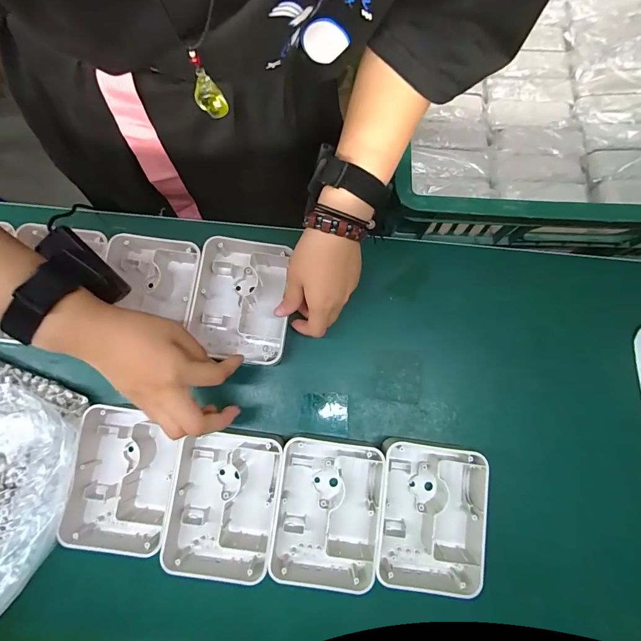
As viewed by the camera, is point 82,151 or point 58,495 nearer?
point 58,495

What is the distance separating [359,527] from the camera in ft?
1.235

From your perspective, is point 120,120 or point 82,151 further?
point 82,151

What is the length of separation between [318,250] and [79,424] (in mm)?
279

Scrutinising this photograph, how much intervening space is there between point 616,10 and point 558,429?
61.0 centimetres

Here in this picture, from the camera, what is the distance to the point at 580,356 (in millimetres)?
431

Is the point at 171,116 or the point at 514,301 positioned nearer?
the point at 171,116

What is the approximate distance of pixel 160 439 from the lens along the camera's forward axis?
15.30 inches

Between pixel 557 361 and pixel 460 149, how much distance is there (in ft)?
0.993

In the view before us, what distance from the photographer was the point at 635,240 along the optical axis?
0.457m

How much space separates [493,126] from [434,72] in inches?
12.02

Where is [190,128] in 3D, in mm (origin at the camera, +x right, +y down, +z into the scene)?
(-116, -171, 332)

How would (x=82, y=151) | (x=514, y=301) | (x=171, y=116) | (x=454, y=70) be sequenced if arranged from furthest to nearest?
(x=514, y=301) > (x=82, y=151) > (x=171, y=116) > (x=454, y=70)

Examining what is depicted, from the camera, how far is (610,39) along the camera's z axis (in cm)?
54.1

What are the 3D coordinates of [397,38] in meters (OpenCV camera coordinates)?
(0.055, -0.203, 0.268)

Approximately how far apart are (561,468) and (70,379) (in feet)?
1.836

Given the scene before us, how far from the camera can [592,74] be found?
1.732 feet

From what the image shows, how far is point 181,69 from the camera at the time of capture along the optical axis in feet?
0.793

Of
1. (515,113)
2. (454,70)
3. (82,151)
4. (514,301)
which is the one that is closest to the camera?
(454,70)

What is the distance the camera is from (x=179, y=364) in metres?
0.287

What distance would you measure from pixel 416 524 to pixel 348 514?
69 mm

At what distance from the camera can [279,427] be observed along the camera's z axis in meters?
0.403

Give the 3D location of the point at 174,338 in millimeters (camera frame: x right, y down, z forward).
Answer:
(-117, 15, 298)
